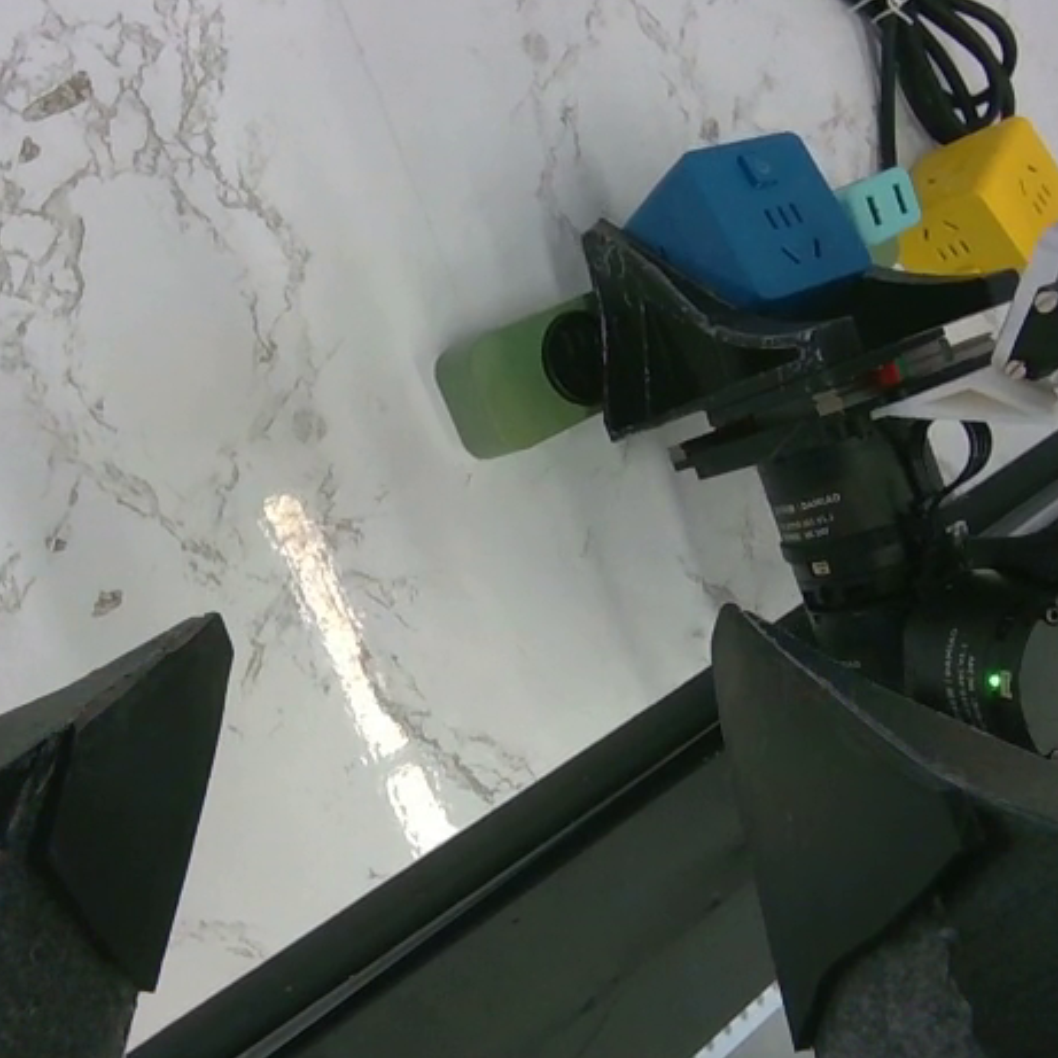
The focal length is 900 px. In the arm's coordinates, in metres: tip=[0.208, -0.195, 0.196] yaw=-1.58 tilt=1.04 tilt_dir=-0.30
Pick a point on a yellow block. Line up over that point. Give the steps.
Yellow block: at (992, 189)
Spot straight below the gripper: (238, 620)
Error right in the image ~ 0.337 m
Error up in the image ~ 0.203 m
Image right, in the arm's axes = (cos(yaw), sin(yaw)) = (cos(-1.58), sin(-1.58)) = (-0.009, -1.000)
Image up, in the arm's axes = (-sin(yaw), cos(yaw)) = (1.000, -0.009)
Move = error right * image right + error up * image up = 0.337 * (-0.009, -1.000) + 0.203 * (1.000, -0.009) = (0.200, -0.339) m
Target = tip + move = (0.208, -0.195) + (0.200, -0.339) = (0.408, -0.534) m
Distance to move = sqrt(0.200**2 + (-0.339)**2) = 0.394 m
Lined up already (within 0.02 m)? 0.394 >= 0.02, so no
